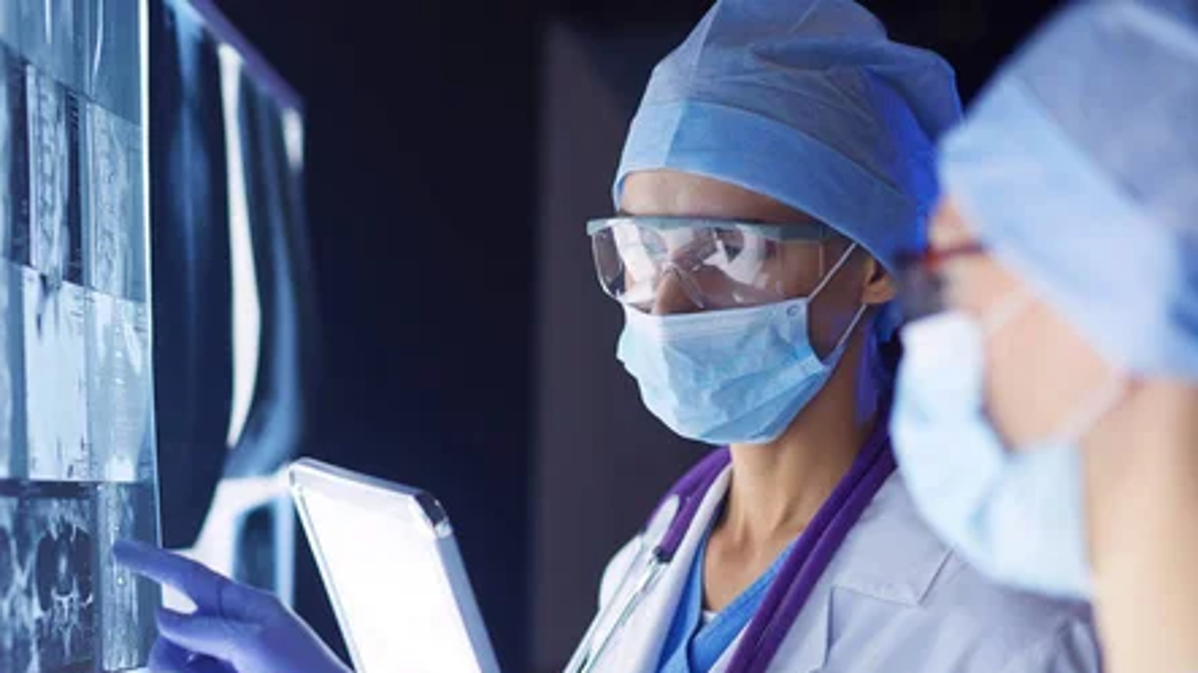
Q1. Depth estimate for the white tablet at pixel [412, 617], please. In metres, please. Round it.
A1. 1.49 metres

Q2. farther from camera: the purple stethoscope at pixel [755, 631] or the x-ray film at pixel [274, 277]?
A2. The x-ray film

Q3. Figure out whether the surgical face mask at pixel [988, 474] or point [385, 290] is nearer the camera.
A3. The surgical face mask at pixel [988, 474]

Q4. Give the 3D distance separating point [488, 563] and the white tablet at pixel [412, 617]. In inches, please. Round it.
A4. 48 inches

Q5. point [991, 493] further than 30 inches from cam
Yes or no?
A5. Yes

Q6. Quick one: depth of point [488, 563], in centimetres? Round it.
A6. 271 centimetres

